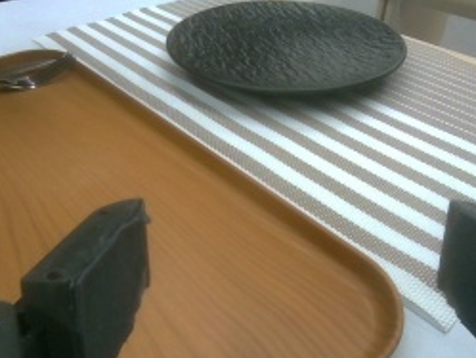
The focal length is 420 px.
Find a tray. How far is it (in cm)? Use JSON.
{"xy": [268, 326], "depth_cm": 17.6}
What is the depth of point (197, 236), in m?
0.21
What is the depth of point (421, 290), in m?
0.20
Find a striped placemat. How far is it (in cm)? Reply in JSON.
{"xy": [367, 156], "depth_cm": 27.4}
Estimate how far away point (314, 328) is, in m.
0.18
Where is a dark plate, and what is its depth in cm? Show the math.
Position in the image: (260, 46)
Edge pixels: (167, 46), (404, 46)
Size in pixels = 404 - 167 = 237 px
Actual size: about 20.3 cm
Distance = focal length * actual size / size in pixels = 420 * 20.3 / 237 = 36.0 cm
